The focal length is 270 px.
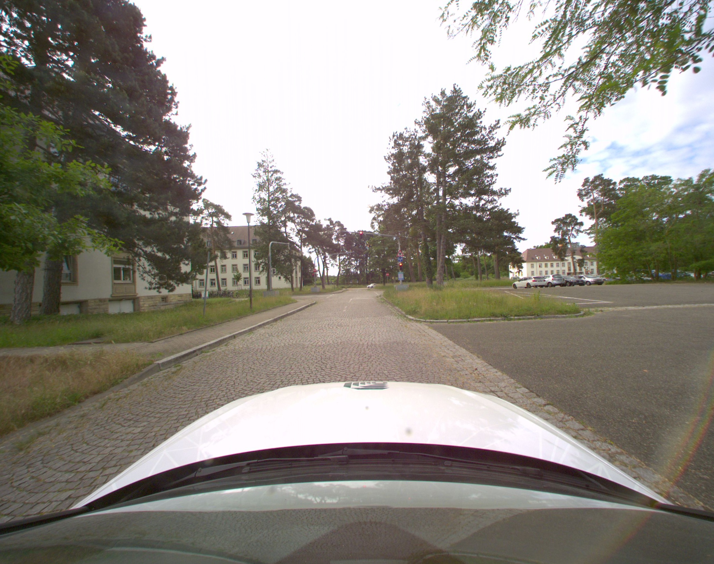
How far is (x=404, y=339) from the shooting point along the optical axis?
22.9ft

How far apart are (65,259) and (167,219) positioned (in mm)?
8681

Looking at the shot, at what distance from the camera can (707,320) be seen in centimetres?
762

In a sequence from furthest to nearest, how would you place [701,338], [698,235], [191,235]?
[698,235], [191,235], [701,338]

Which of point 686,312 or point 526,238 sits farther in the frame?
point 526,238

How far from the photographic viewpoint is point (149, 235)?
11.9m

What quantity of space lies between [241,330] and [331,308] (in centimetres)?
795

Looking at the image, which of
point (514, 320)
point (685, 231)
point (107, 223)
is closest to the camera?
point (514, 320)

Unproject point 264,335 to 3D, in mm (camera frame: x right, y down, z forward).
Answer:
(-3123, 1743, 8557)

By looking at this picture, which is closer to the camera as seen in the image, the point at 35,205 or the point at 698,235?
the point at 35,205

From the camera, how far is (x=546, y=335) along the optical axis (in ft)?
21.9

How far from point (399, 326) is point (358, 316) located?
3.61 meters

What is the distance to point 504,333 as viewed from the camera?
7.26m

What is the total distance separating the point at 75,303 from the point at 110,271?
126 inches

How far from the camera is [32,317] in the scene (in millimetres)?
11257

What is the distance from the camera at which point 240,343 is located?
7.50 m

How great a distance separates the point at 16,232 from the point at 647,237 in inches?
1761

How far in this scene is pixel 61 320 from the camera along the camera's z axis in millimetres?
10978

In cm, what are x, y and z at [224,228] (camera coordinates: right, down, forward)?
(-3006, -1113, 5854)

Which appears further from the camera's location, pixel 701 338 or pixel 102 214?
pixel 102 214

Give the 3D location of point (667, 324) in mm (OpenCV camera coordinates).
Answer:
(8427, 1197, 7365)

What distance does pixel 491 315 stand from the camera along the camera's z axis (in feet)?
33.1

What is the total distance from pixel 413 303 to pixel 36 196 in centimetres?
1216
